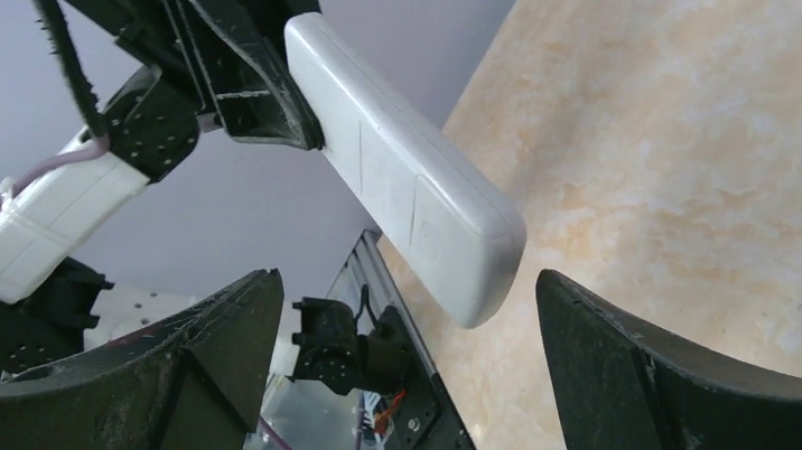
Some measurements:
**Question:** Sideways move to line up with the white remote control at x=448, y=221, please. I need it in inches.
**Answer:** 0.5 to the right

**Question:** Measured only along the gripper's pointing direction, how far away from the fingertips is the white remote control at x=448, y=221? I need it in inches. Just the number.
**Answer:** 0.2

